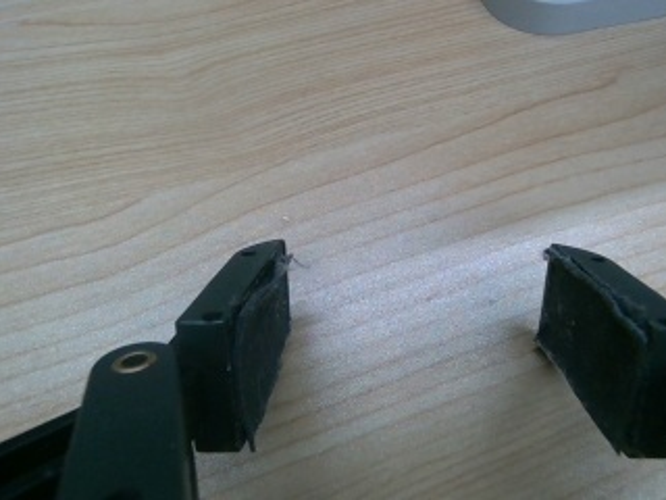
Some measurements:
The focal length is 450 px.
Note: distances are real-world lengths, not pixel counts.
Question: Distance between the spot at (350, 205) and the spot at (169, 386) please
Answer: Roughly 7.7 cm.

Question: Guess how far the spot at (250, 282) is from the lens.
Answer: It's about 7.8 cm away.

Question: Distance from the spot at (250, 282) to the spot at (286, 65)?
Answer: Best guess: 10.5 cm.

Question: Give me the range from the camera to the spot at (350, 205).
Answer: It's roughly 12.7 cm from the lens.

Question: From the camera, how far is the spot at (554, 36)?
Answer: The spot at (554, 36) sits about 15.9 cm away.

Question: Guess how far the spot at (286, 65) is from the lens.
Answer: About 15.7 cm.

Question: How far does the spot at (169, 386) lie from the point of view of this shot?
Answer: Around 6.1 cm.

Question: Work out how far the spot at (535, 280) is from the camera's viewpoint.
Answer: Somewhere near 11.2 cm.

